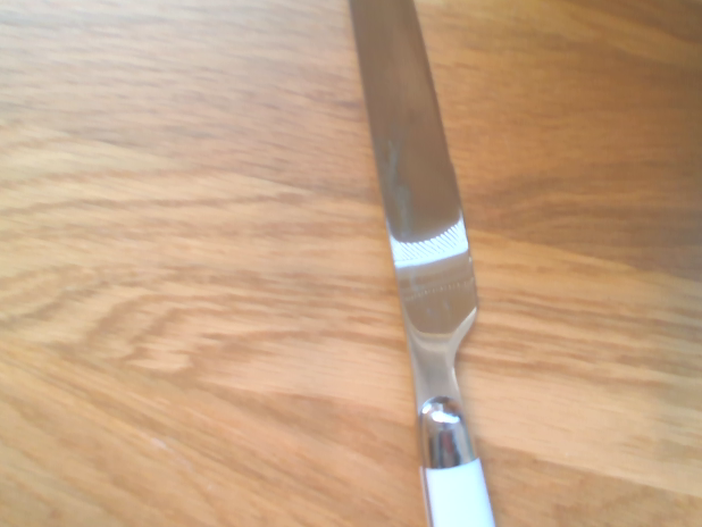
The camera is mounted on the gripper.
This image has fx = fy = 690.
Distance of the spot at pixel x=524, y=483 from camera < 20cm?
Yes.
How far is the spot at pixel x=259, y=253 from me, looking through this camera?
16.5cm.
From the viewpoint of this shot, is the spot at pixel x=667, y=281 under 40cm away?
Yes.
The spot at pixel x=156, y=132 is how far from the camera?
16.5cm.
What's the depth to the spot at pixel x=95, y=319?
16.5cm.
